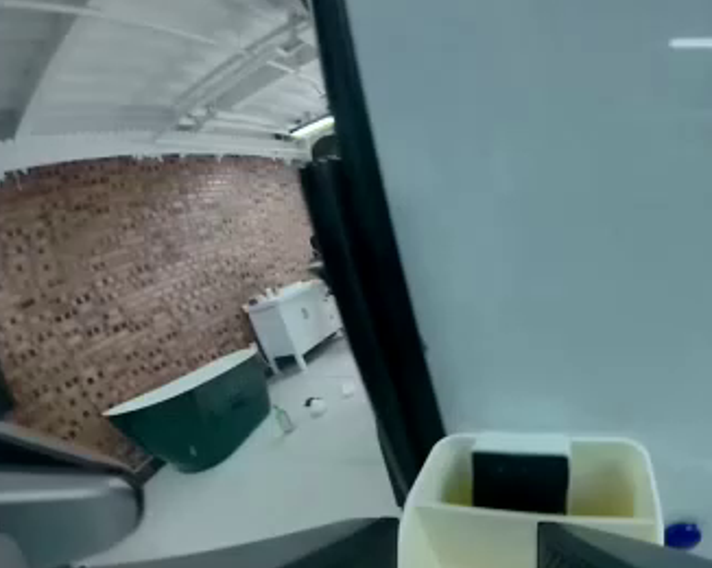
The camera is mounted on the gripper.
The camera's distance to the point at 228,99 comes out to 339.2 cm.
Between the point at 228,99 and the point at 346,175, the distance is 394.0 cm.
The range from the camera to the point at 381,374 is 17.9 cm.
